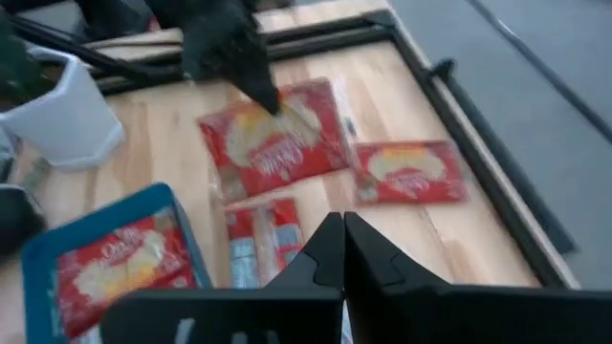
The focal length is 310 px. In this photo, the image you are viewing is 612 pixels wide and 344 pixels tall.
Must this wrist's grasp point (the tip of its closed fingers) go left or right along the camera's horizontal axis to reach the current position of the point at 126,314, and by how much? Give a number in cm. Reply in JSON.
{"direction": "left", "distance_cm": 3.1}

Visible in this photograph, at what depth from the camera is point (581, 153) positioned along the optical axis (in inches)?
58.42

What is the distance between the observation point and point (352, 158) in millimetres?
489

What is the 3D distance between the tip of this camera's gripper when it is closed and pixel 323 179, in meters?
0.377

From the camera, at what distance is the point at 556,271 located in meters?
0.387

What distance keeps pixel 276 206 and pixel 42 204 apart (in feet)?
1.229

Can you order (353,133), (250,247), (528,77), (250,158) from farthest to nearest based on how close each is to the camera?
(528,77) > (353,133) > (250,247) > (250,158)

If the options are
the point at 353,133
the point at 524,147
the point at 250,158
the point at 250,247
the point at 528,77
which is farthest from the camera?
the point at 528,77

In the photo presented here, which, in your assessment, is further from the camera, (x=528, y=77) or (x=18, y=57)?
(x=528, y=77)

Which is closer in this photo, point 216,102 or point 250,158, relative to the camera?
point 250,158

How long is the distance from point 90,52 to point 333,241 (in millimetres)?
680

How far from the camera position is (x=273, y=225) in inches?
17.36

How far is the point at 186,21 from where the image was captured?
317 millimetres

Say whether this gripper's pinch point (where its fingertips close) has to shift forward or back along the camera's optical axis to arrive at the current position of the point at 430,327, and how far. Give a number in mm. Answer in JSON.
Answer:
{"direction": "back", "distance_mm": 68}

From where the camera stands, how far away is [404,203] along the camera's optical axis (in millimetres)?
457

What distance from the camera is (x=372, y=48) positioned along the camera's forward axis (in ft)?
2.211

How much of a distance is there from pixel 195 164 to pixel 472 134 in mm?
465

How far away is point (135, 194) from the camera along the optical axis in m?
0.408

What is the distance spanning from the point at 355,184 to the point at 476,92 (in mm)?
1657

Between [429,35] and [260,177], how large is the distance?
2.183 metres

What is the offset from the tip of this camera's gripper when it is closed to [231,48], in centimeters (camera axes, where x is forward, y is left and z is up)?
(19.8, 8.9, 14.4)

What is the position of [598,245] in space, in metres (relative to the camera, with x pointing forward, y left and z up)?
(1.224, -1.153, -0.285)

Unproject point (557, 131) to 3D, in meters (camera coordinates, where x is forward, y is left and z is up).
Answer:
(1.572, -1.271, 0.220)

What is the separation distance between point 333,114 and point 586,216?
4.918 feet

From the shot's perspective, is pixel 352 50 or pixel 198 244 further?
pixel 352 50

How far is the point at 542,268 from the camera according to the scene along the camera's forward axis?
39.2cm

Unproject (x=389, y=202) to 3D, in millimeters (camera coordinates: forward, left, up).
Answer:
(454, -117, -41)
